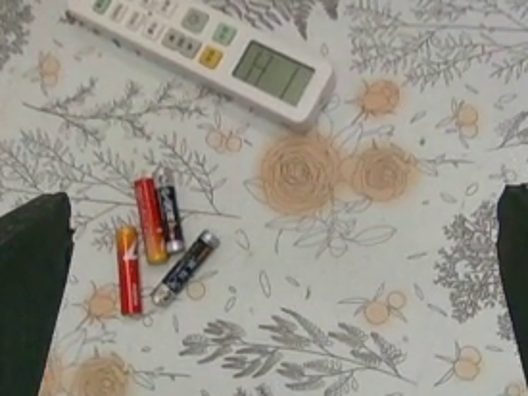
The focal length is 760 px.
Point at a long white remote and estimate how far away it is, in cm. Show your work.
Location: (202, 43)
Opposite edges: (185, 74), (217, 10)
Apparent size = √((217 − 185)² + (74 − 10)²) = 72 px
Real size ≈ 3.7 cm
Depth = focal length × real size ÷ apparent size = 760 × 3.7 ÷ 72 = 39.1 cm
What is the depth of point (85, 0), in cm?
40.6
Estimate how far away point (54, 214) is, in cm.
13.8
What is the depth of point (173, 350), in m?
0.37
